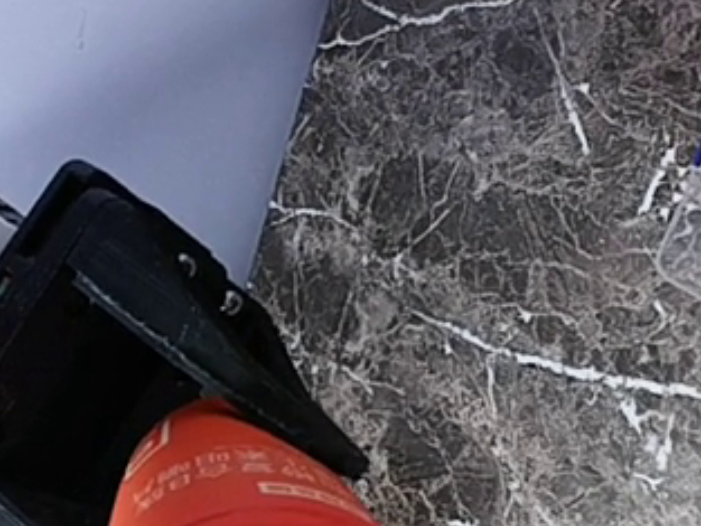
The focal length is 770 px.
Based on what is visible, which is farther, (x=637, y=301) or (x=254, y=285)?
(x=254, y=285)

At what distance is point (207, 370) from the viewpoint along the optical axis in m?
0.156

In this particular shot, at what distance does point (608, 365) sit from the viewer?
0.392m

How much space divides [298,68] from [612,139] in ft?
1.433

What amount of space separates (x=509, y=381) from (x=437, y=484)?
0.090 meters

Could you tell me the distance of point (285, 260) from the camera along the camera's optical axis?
2.328ft

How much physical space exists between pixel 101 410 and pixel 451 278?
1.122 feet

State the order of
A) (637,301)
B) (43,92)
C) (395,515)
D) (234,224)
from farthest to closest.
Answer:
(234,224) → (43,92) → (395,515) → (637,301)

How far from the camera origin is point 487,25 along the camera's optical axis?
0.514m

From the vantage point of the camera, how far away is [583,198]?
1.392 ft

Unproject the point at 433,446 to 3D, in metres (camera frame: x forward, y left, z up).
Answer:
(0.495, -0.055, -0.120)

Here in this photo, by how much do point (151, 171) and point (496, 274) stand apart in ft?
1.314

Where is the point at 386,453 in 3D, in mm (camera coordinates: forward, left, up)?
(536, -26, -135)

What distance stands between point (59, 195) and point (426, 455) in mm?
367

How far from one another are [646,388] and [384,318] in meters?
0.234

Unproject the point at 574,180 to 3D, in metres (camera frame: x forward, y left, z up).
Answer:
(0.432, -0.130, 0.048)

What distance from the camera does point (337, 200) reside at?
0.649 metres

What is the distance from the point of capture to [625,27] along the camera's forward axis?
411mm

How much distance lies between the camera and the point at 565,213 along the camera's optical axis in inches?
17.13

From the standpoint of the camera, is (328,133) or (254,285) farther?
(254,285)

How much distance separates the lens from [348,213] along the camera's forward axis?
2.062 ft

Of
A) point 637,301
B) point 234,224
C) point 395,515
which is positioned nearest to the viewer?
point 637,301

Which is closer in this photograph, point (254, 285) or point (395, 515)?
point (395, 515)
